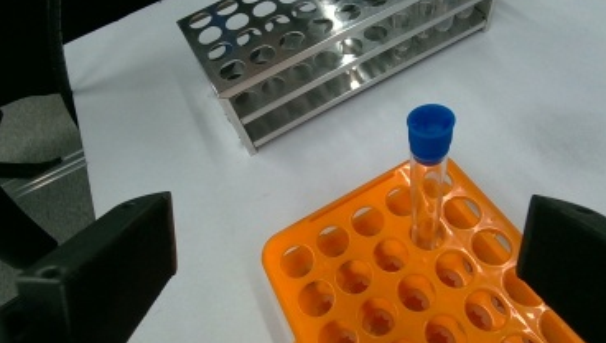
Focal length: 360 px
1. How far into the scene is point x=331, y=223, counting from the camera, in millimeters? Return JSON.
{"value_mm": 202}
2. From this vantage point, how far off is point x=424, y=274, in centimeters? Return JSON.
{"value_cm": 17.7}
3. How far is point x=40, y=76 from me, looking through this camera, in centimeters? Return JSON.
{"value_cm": 120.6}
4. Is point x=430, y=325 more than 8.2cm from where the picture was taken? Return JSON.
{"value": true}
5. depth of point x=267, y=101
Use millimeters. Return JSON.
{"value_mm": 269}
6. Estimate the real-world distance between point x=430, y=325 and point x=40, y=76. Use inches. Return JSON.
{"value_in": 57.2}
